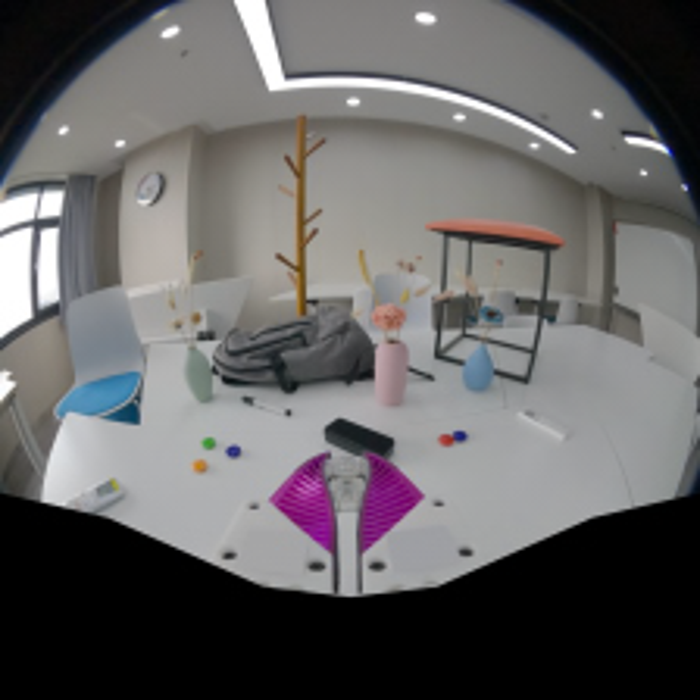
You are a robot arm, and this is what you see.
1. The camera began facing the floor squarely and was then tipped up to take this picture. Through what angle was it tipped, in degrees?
70 degrees
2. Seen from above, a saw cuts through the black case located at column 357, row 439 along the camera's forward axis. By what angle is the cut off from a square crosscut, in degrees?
37 degrees
